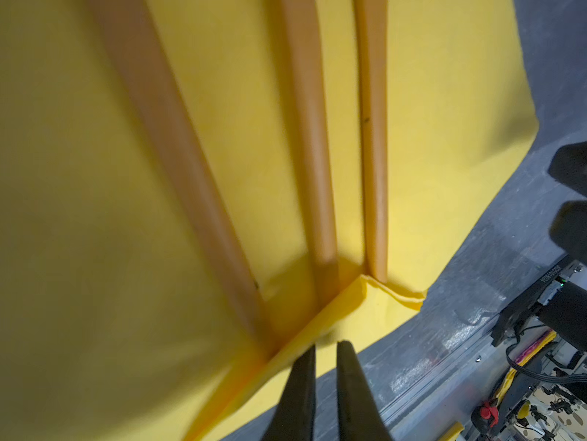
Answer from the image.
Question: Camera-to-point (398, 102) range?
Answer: 6.9 cm

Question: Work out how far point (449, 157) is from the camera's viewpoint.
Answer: 8.8 cm

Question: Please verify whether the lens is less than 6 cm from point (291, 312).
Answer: nope

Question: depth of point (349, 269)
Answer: 9.6 cm

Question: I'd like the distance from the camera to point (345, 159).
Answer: 7.2 cm

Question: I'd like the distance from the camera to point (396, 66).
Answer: 6.3 cm

